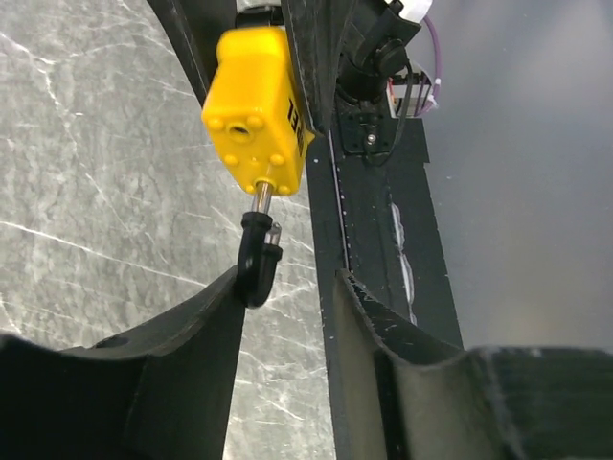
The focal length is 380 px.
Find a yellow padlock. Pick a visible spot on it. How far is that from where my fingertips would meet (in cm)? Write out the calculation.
Where the fingertips would meet: at (290, 277), depth ≈ 14.9 cm
Yellow padlock: at (252, 117), depth ≈ 10.8 cm
Forward = object depth − fingertip depth = 10.8 − 14.9 = -4.1 cm
Right of the fingertips ≈ -0.9 cm
Down from the fingertips ≈ -5.1 cm
Straight-line distance = √(forward² + right² + down²) = √((-4.1)² + (-0.9)² + (-5.1)²) = 6.6 cm
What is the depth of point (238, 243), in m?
0.438
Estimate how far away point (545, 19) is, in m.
0.578
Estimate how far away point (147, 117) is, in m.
0.473
